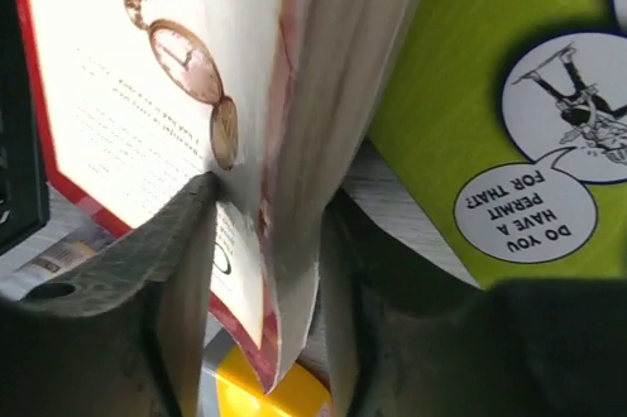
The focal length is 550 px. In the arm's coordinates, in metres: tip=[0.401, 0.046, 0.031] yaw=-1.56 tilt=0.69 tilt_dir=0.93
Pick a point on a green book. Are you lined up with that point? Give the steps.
Green book: at (590, 128)
Going straight down, the gripper lands at: (264, 191)
Error right in the image ~ 0.070 m
Error up in the image ~ 0.043 m
Image right, in the arm's axes = (cos(yaw), sin(yaw)) = (cos(-1.56), sin(-1.56)) = (0.011, -1.000)
Image up, in the arm's axes = (-sin(yaw), cos(yaw)) = (1.000, 0.011)
Move = error right * image right + error up * image up = 0.070 * (0.011, -1.000) + 0.043 * (1.000, 0.011) = (0.044, -0.070) m
New position = tip + move = (0.401, 0.046) + (0.044, -0.070) = (0.445, -0.024) m
Length of the move = sqrt(0.044**2 + (-0.070)**2) = 0.083 m
Lined up (within 0.02 m)? 0.083 >= 0.02, so no
